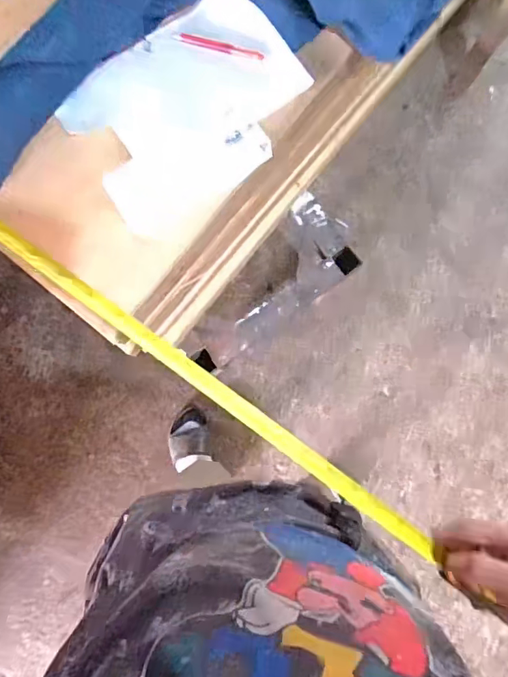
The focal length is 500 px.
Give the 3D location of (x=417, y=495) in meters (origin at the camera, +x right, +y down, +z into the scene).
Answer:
(0.421, 0.405, 1.292)

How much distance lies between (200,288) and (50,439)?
0.694 meters

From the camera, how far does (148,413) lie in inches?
50.41

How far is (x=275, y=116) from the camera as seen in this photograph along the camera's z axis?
23.62 inches

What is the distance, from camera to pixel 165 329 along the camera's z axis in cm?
85.5

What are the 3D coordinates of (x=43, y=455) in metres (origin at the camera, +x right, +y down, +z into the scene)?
(-0.546, 0.305, 1.287)

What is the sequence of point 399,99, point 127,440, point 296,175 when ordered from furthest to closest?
point 399,99 → point 127,440 → point 296,175

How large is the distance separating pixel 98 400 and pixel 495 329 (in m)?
1.060

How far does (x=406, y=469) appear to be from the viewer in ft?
4.260

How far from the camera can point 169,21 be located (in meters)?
0.609

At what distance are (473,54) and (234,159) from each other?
1.119 metres

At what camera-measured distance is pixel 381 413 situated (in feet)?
4.270

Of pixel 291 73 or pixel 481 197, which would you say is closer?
pixel 291 73

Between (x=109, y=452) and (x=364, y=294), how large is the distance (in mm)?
797

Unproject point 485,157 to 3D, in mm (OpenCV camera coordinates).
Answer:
(665, -522, 1438)

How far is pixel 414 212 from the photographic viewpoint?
1370 millimetres

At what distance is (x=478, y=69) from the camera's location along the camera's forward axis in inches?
53.36

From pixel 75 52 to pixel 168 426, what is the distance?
0.883 meters

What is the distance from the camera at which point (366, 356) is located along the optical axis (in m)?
1.308

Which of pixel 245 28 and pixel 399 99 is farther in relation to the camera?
pixel 399 99

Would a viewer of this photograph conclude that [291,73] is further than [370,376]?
No

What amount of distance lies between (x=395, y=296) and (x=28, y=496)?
3.621ft

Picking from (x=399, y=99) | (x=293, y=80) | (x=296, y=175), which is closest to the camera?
(x=293, y=80)
